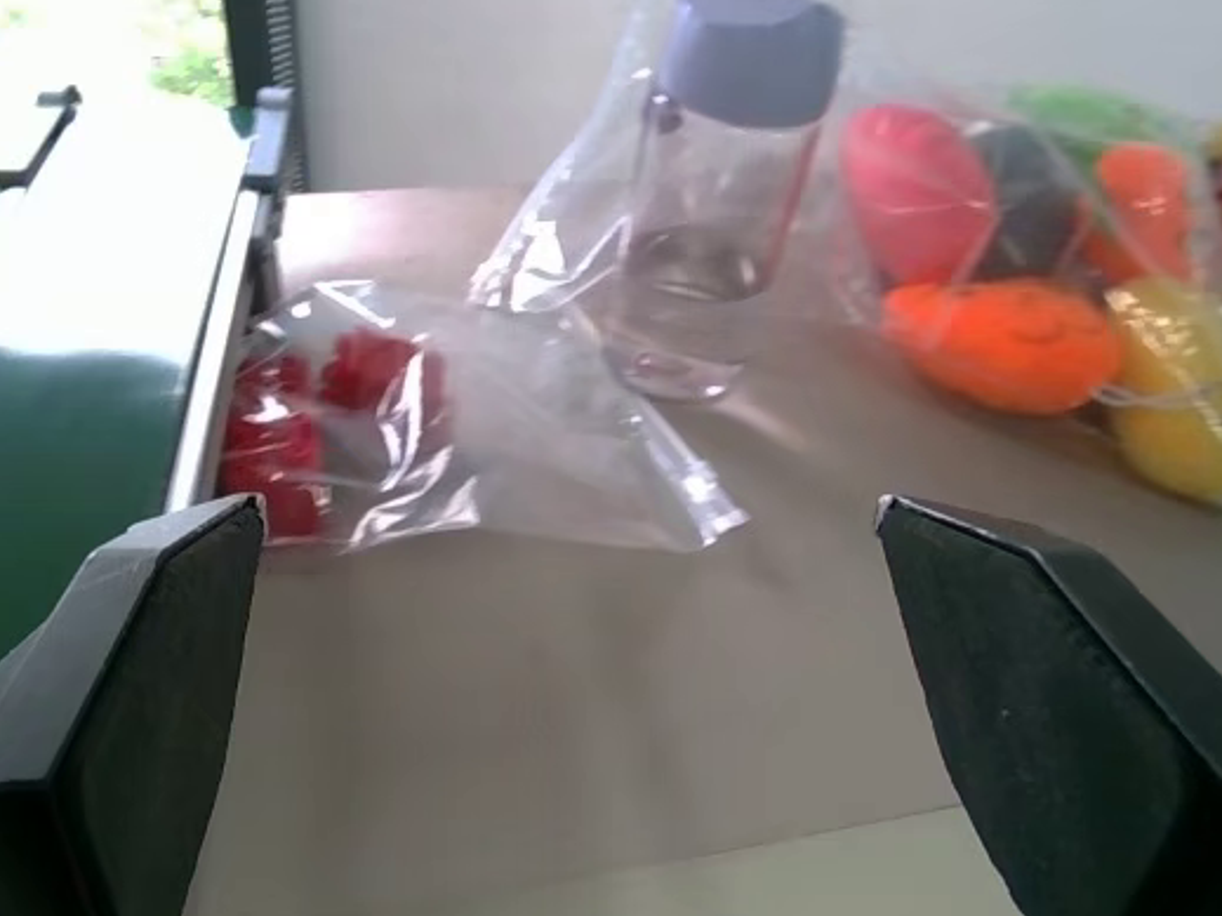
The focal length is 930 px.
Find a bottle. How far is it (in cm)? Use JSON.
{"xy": [742, 90], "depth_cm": 31.0}
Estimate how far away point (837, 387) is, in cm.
40.6
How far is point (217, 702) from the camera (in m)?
0.09
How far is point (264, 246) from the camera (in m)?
0.35
